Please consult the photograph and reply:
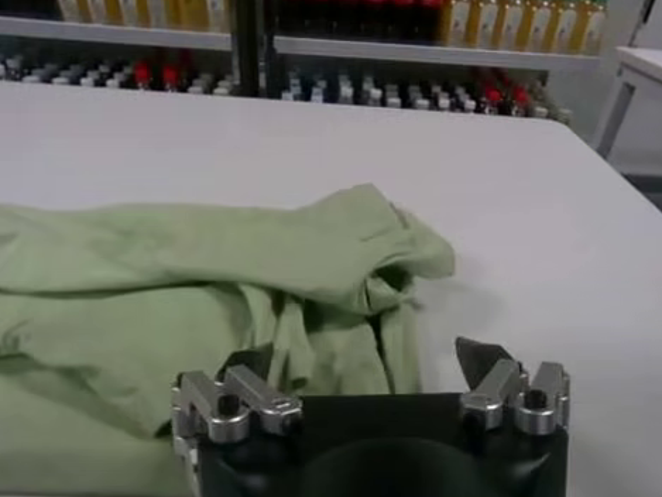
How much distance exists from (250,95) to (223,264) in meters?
1.020

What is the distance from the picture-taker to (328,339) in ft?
0.849

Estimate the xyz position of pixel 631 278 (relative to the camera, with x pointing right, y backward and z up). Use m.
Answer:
(0.220, -0.325, -0.022)

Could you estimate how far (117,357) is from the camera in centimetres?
23.9

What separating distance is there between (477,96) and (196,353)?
131.1cm

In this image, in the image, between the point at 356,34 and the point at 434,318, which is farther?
the point at 356,34

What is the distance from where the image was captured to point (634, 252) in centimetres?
35.5

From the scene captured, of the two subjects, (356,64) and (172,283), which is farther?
(356,64)

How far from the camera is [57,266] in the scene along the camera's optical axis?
0.293m

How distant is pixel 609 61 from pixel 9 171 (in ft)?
4.488

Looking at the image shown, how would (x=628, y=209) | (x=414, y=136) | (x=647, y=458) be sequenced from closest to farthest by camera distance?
(x=647, y=458)
(x=628, y=209)
(x=414, y=136)

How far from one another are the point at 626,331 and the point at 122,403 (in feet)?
0.953

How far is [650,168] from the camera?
207.2 cm

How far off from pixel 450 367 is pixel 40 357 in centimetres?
21.2

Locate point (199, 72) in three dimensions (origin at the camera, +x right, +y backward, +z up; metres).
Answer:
(-0.396, -1.421, 0.533)

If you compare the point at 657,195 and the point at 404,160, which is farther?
the point at 657,195

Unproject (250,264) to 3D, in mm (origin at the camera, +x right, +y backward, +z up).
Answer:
(-48, -282, -10)

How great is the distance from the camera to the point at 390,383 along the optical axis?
0.252 metres

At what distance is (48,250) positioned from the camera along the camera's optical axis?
306 millimetres

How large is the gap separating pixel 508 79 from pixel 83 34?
47.26 inches

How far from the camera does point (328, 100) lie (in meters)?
1.342

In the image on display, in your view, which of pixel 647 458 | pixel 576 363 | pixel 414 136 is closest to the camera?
pixel 647 458

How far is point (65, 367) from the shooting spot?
0.235 meters
